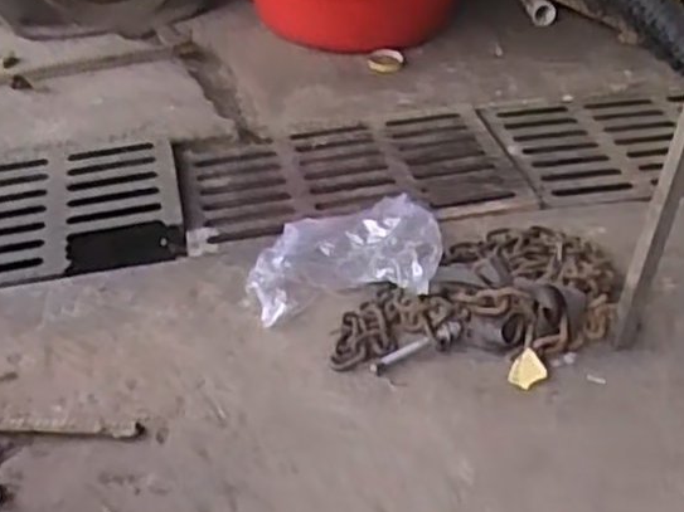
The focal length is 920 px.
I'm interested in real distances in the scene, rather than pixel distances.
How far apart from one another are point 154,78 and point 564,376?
48.60 inches

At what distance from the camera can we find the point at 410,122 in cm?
184.6

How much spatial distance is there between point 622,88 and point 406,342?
3.479 feet

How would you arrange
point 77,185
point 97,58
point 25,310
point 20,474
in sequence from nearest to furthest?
point 20,474, point 25,310, point 77,185, point 97,58

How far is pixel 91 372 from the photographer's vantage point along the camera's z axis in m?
1.248

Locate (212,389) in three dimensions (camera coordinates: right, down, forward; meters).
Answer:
(-0.171, 0.176, 1.213)

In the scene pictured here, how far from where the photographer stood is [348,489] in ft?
3.452

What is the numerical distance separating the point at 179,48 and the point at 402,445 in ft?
4.510

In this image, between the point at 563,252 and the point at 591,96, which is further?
the point at 591,96

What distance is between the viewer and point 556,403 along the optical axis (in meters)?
1.167

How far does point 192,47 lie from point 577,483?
153.2 centimetres

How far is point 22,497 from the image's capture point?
1.066 m

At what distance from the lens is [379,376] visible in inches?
47.62

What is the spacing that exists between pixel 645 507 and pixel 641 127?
1.025m

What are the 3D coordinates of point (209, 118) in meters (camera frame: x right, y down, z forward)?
(-0.270, -0.281, 1.897)

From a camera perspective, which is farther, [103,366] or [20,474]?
[103,366]

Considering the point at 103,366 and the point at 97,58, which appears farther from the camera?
the point at 97,58

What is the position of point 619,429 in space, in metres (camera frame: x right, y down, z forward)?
(0.343, 0.215, 1.118)

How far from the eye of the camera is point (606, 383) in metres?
1.209

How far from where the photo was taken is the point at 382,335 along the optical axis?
4.128 ft

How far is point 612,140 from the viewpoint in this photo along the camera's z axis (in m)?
1.802

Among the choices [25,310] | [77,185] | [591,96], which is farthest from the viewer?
[591,96]

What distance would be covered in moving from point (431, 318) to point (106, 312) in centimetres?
47.5
